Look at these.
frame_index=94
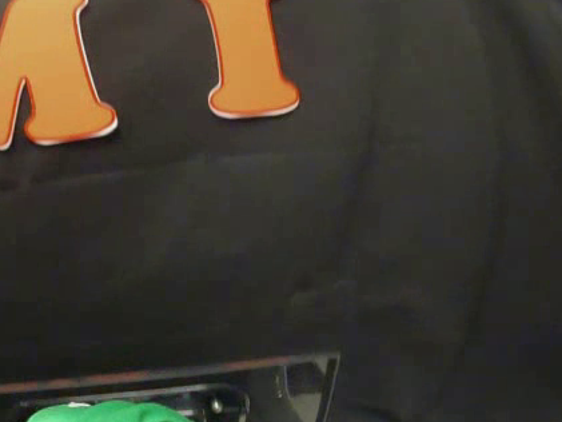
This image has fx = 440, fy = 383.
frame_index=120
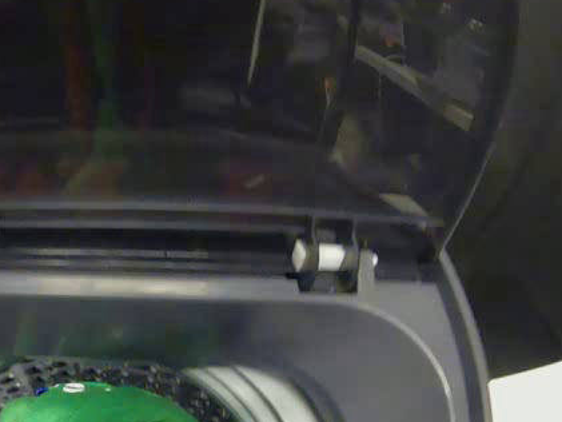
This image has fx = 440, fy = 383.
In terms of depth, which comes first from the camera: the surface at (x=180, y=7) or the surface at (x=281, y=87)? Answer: surface at (x=180, y=7)
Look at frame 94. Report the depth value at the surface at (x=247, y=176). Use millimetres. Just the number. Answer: 811
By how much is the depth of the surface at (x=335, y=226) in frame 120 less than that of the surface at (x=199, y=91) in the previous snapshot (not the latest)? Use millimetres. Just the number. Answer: 499
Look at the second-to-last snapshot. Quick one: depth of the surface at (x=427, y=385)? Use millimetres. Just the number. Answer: 1081
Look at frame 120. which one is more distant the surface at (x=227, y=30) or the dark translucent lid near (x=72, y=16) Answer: surface at (x=227, y=30)
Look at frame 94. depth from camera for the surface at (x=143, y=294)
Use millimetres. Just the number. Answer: 830
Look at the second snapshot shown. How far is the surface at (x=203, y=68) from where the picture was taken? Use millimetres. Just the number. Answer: 170
